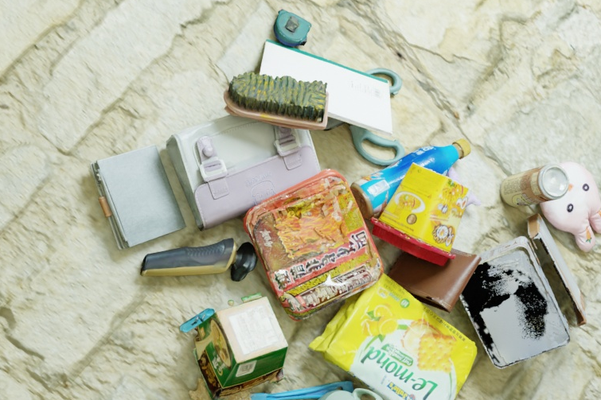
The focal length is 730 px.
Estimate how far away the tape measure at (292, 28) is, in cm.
113.8
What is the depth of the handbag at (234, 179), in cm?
106.9
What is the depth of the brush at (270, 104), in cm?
100.9
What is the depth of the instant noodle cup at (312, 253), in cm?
107.9
